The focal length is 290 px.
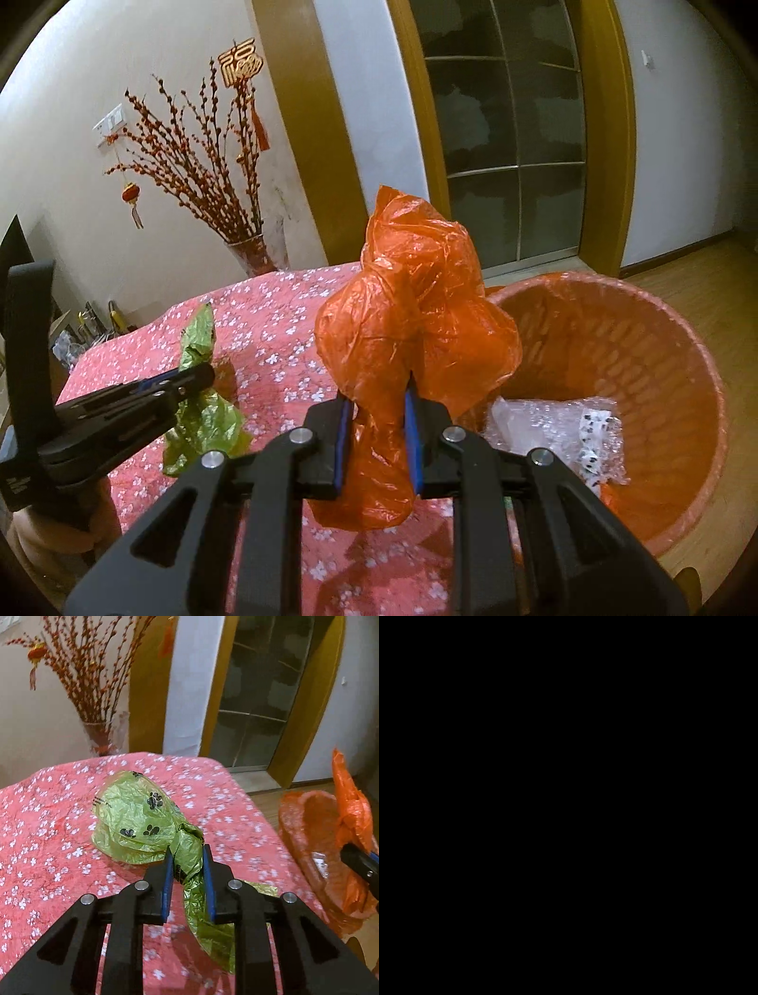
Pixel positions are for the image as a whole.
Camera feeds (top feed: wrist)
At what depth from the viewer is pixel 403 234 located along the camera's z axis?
0.459ft

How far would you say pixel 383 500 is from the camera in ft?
0.287

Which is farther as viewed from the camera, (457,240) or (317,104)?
(317,104)

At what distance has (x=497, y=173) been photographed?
1.095m

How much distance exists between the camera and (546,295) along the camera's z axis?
0.262 m

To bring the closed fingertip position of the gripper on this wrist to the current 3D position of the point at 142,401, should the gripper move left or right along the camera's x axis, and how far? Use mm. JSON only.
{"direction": "left", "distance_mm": 114}

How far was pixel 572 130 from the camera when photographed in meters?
0.963

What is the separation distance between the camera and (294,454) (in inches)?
2.71

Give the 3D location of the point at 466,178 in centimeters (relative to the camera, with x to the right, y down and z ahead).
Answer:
(37.9, -55.6, 110.0)

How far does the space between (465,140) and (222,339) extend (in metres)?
1.132

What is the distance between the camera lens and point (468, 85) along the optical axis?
2.802 ft

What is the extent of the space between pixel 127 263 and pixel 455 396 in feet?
4.019

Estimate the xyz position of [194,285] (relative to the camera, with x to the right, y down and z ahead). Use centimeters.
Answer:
(-67.6, -8.9, 92.5)

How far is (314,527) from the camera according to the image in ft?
0.476

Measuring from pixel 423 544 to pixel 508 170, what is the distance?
52.79 inches

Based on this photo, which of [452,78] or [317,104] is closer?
[317,104]

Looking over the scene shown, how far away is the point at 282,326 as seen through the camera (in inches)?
12.15

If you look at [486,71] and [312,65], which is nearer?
[312,65]

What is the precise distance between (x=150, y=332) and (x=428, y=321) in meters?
0.466

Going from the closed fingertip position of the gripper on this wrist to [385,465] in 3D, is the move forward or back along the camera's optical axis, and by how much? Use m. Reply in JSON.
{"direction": "back", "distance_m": 0.032}

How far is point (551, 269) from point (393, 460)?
158.8 cm

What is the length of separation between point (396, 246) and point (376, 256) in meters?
0.011

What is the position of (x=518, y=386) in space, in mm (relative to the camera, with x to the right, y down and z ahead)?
(174, 95, 319)

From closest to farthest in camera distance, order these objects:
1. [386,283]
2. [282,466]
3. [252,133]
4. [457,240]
[282,466], [386,283], [457,240], [252,133]

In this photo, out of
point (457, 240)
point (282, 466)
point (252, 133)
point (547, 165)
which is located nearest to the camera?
point (282, 466)

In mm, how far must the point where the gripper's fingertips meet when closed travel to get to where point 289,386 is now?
147

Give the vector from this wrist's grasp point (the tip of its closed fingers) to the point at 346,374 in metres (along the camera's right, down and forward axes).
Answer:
(-0.012, -0.013, -0.027)
